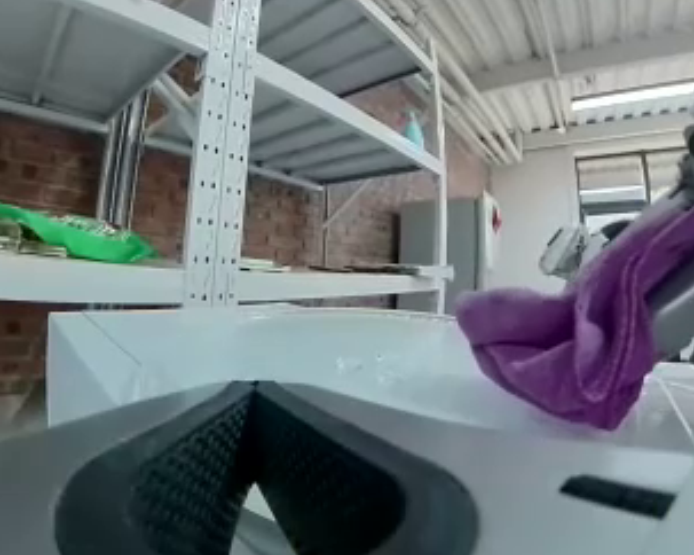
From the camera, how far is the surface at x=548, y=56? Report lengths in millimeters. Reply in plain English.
Along the camera's viewing axis, the surface at x=548, y=56 is 2736 millimeters out.

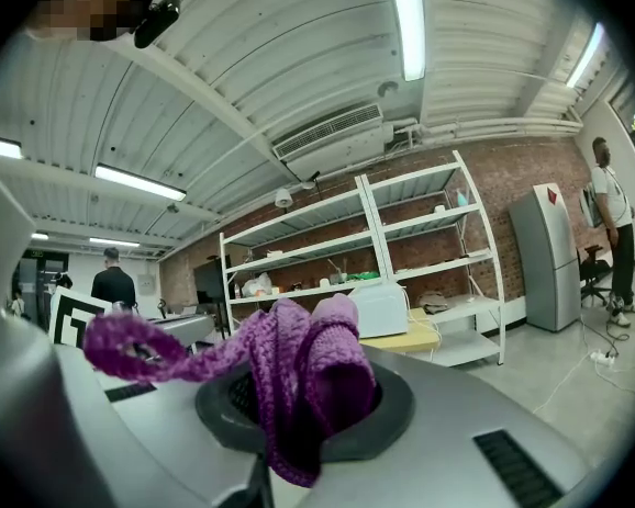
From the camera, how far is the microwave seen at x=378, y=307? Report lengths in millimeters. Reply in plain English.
Along the camera's viewing axis, the microwave seen at x=378, y=307 is 830 millimeters out.

